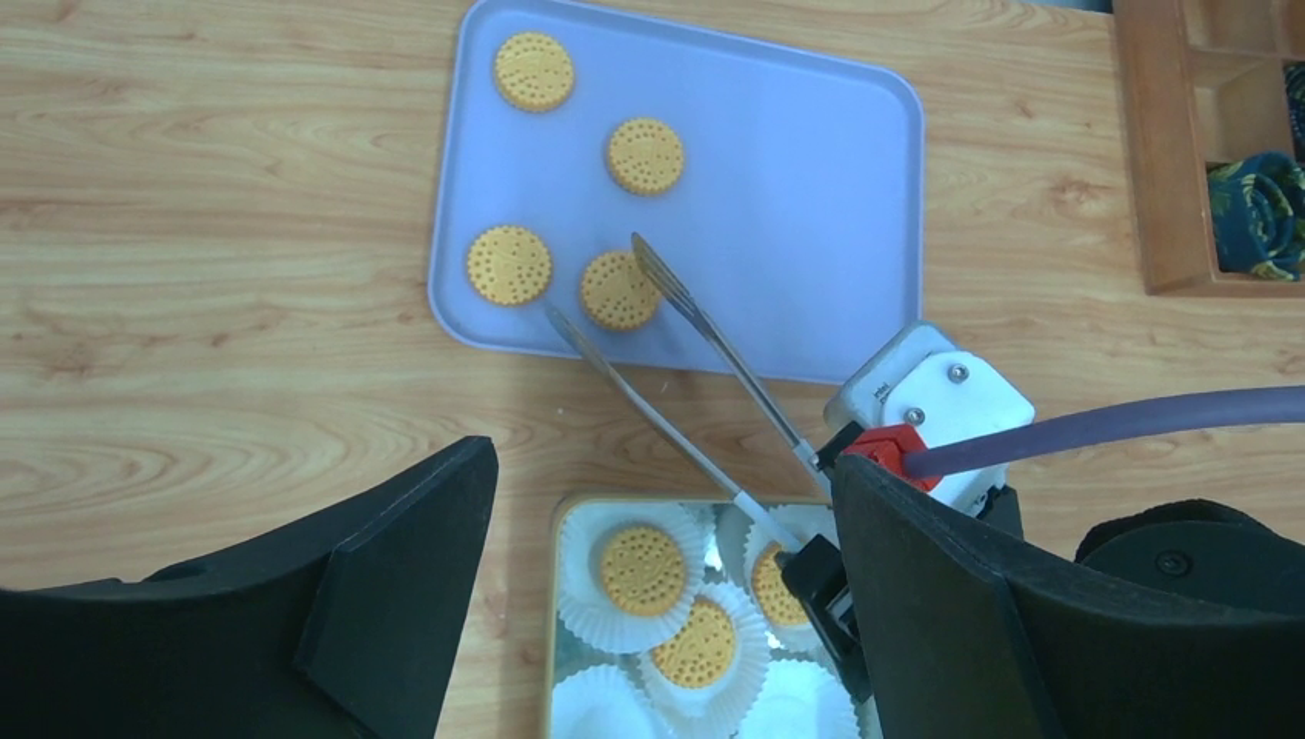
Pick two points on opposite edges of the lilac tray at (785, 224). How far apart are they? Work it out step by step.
Physical size ~ 31.3 cm
Edge pixels: (443, 166), (922, 215)
Size in the image = sqrt((922 - 443)**2 + (215 - 166)**2) = 481 px
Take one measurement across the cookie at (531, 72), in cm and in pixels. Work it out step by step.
Physical size ~ 4.7 cm
Edge pixels: (494, 72), (573, 72)
Size in the image = 573 - 494 = 79 px
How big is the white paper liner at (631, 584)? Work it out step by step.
Physical size ~ 7.9 cm
Edge pixels: (631, 504), (631, 653)
Size in the image = 653 - 504 = 149 px
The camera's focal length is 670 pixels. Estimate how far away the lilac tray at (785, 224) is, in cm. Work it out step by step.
Depth = focal length * physical size / size in the image = 670 * 31.3 / 481 = 43.6 cm
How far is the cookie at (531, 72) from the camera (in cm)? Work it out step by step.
Depth = focal length * physical size / size in the image = 670 * 4.7 / 79 = 39.9 cm
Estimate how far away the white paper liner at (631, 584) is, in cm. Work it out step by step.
Depth = focal length * physical size / size in the image = 670 * 7.9 / 149 = 35.5 cm
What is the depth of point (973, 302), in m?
0.461
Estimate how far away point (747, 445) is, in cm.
41.4
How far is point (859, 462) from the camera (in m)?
0.132
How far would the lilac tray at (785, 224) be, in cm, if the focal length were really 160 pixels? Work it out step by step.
Depth = focal length * physical size / size in the image = 160 * 31.3 / 481 = 10.4 cm
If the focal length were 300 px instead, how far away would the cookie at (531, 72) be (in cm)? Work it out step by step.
Depth = focal length * physical size / size in the image = 300 * 4.7 / 79 = 17.8 cm
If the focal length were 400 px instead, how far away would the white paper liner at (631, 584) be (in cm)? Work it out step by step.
Depth = focal length * physical size / size in the image = 400 * 7.9 / 149 = 21.2 cm
